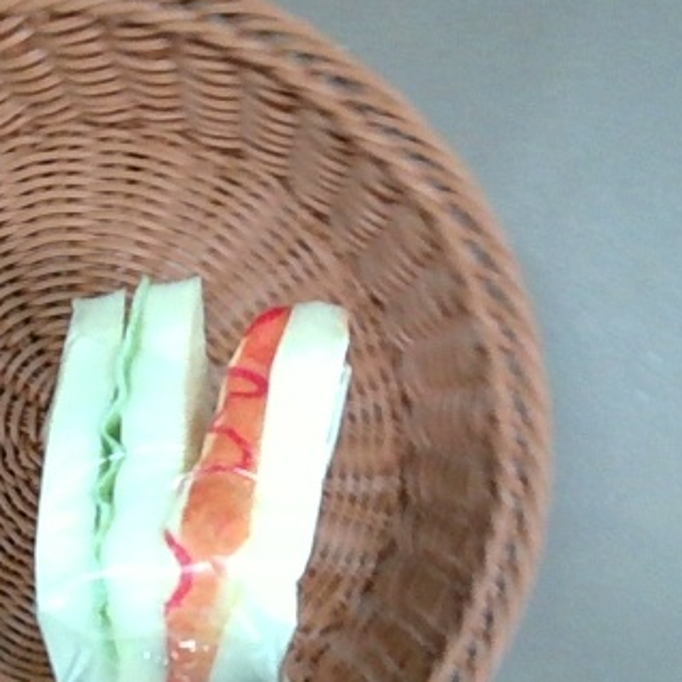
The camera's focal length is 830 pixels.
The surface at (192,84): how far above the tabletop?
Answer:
Approximately 0.040 meters
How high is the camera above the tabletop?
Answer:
Approximately 0.302 meters
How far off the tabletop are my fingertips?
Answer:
Approximately 0.150 meters
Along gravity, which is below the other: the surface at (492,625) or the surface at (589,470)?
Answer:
The surface at (589,470)
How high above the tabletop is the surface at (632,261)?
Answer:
Approximately 0.000 meters
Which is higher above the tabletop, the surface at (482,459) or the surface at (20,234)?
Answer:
The surface at (482,459)
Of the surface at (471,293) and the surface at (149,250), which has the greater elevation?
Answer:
The surface at (471,293)
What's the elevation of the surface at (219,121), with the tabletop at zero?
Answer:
Approximately 0.027 meters
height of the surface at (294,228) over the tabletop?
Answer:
Approximately 0.017 meters
